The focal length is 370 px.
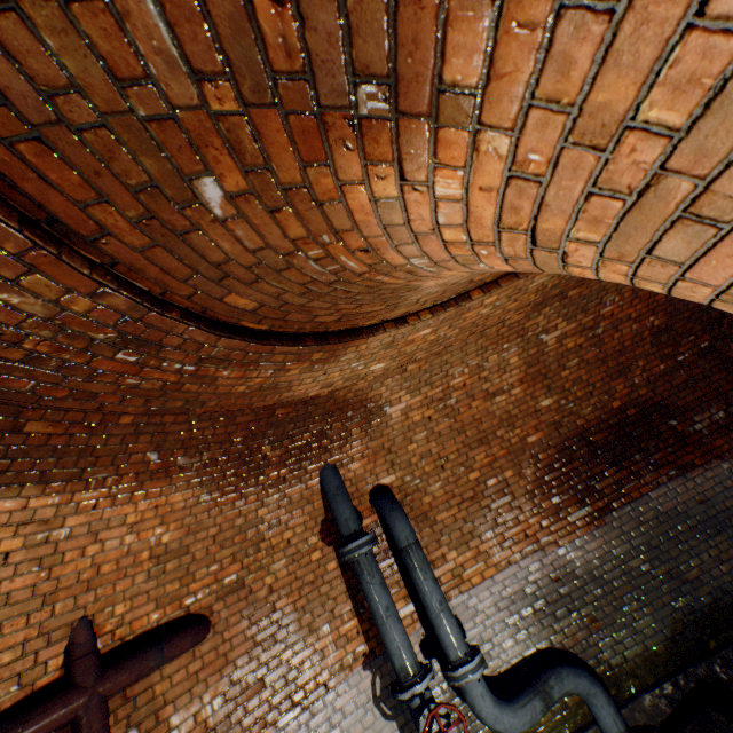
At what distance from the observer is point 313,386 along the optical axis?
3.10 metres

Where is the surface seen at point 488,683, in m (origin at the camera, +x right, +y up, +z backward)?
(1.39, -3.60, -4.16)

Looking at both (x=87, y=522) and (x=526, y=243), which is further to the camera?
(x=87, y=522)

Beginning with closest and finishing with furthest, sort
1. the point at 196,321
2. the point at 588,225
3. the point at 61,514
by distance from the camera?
the point at 588,225
the point at 196,321
the point at 61,514

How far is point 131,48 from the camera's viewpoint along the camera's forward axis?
0.79m

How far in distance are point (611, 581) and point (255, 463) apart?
178 inches

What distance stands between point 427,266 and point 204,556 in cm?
346

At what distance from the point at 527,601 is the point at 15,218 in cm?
562

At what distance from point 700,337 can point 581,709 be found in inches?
193

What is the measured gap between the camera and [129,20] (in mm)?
743

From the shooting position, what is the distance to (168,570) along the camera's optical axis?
10.6ft

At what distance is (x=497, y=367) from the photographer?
14.8 ft

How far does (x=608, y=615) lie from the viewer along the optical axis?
439 centimetres

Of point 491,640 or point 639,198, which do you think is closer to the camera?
point 639,198

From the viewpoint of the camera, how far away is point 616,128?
0.70 m

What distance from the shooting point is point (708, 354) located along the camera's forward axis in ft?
16.9

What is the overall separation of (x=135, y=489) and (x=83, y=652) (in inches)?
44.9

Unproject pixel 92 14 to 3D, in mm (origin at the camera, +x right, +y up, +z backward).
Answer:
(-550, 706, -735)

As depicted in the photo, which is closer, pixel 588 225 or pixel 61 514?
pixel 588 225

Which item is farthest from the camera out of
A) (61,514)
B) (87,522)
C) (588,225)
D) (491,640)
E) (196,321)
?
(491,640)

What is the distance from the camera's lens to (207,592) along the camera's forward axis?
11.5 ft

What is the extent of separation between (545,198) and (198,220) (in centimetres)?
110

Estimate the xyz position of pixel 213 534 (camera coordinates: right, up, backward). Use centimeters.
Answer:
(-147, -162, -354)
